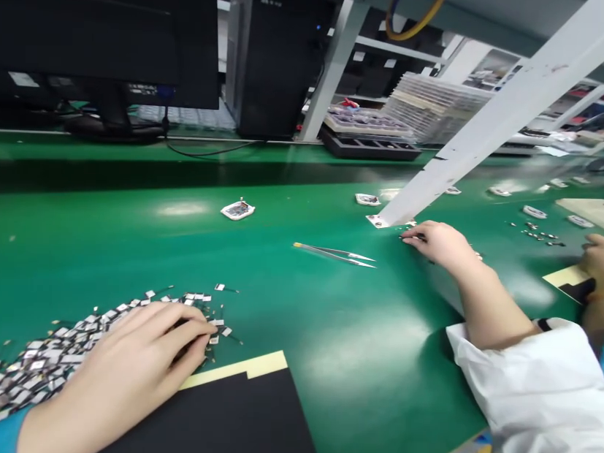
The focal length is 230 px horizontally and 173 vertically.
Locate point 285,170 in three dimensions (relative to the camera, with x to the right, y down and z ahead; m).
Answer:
(-0.056, -0.246, 0.738)

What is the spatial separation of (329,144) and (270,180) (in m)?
0.258

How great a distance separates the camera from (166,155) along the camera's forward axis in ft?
1.623

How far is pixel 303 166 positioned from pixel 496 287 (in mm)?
600

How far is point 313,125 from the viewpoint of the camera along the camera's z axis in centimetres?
61.5

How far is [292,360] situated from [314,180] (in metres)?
0.659

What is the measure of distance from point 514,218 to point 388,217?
0.378 meters

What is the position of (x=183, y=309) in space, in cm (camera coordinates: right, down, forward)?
(-10.7, 9.8, 20.0)

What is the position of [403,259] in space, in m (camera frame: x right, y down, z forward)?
(0.158, 0.067, 0.371)

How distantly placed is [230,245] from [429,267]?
30.9 centimetres

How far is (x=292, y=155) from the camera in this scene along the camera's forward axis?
2.247 ft

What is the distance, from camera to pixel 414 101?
0.829 m

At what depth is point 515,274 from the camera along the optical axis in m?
0.428

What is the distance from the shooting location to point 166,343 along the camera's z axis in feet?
0.535

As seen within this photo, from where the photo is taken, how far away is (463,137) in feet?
0.969

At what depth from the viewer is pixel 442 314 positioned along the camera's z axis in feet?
1.054

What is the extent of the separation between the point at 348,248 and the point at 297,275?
10.5cm

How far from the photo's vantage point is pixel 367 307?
29.4cm
